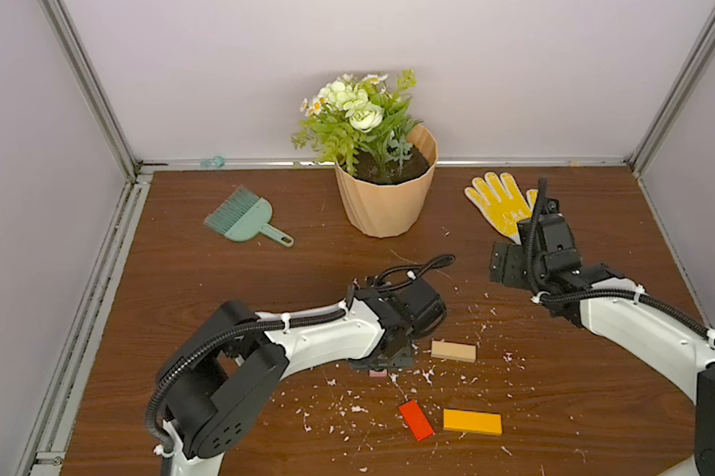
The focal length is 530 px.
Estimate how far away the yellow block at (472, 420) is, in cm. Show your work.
Endpoints: (442, 417), (501, 424)
True size ~ 9.3 cm
Size in the image = sqrt((501 - 442)**2 + (424 - 417)**2) = 59 px
Distance = focal length * true size / size in the image = 530 * 9.3 / 59 = 83.5 cm
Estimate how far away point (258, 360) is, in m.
0.496
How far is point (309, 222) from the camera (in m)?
1.134
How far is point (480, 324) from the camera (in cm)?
97.5
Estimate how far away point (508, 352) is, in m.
0.940
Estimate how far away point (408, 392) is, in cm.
89.5
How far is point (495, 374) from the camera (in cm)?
91.5
